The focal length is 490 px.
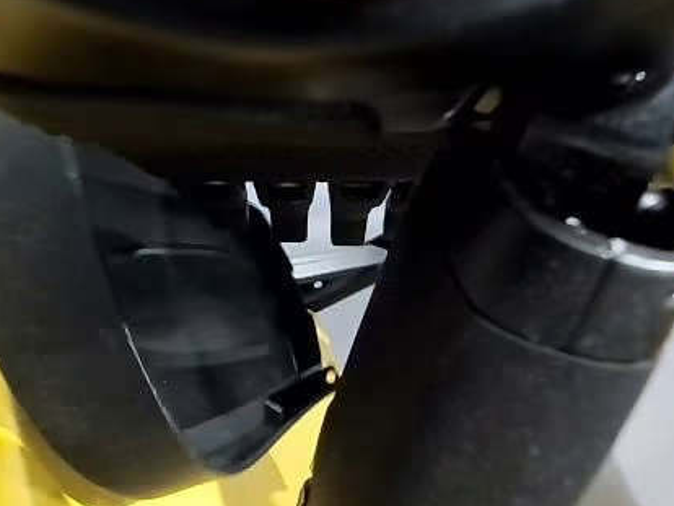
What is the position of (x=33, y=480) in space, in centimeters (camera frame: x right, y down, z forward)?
(-7.2, 5.4, 11.5)

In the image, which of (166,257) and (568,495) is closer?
(568,495)

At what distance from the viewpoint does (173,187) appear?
0.395 ft

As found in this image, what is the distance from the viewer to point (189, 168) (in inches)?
3.11

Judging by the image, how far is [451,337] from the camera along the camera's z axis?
0.061 metres

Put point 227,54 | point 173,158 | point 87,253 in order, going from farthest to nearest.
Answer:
point 87,253, point 173,158, point 227,54

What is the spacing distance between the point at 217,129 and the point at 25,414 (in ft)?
0.326

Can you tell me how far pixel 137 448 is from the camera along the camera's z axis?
4.63 inches

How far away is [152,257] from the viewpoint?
11.8cm

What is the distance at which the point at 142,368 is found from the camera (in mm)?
112

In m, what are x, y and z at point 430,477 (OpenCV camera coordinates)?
(0.012, 0.030, 0.065)

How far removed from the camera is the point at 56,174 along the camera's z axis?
0.370 feet

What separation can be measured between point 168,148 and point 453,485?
60 millimetres

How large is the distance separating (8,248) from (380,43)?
0.105m

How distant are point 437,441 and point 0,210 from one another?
0.363ft

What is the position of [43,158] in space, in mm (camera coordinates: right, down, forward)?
(-68, -22, 113)

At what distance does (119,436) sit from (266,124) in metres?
0.091

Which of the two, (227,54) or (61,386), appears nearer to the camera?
(227,54)

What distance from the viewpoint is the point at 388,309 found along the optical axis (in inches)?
2.70

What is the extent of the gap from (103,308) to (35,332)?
0.019 meters

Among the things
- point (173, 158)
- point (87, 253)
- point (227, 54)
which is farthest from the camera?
point (87, 253)

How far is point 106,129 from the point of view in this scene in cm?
6.2

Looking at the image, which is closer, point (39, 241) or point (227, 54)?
point (227, 54)
